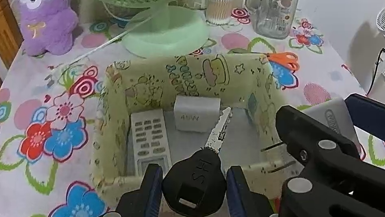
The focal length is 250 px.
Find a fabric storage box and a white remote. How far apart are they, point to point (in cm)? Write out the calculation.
Fabric storage box: at (189, 77), depth ~ 30.9 cm
White remote: at (150, 139), depth ~ 29.9 cm
Gap across the image ~ 9.1 cm
Depth gap = 30.9 - 29.9 = 1.0 cm
Straight-line distance = sqrt(gap across the image**2 + depth gap**2) = sqrt(9.1**2 + 1.0**2) = 9.2 cm
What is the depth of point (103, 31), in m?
0.502
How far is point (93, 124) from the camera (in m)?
0.346
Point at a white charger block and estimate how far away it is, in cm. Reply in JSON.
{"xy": [195, 113], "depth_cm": 30.0}
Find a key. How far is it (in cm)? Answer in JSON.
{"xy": [194, 183], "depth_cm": 11.3}
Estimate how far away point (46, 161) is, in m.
0.304
